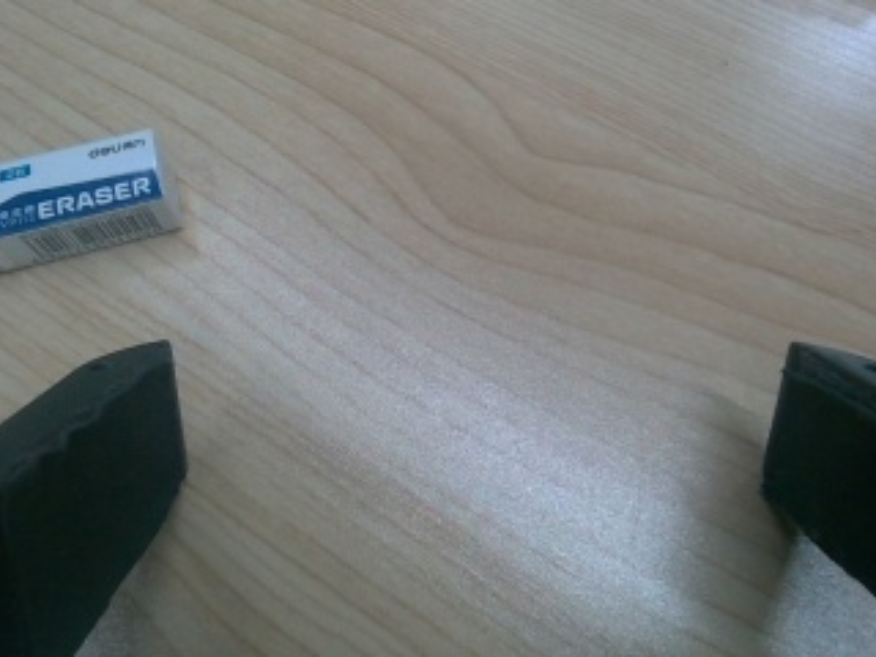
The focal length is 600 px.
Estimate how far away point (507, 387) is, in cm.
10.4
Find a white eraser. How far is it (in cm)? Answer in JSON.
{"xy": [39, 209], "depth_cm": 10.7}
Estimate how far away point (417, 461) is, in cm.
9.8
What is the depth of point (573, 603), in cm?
8.9
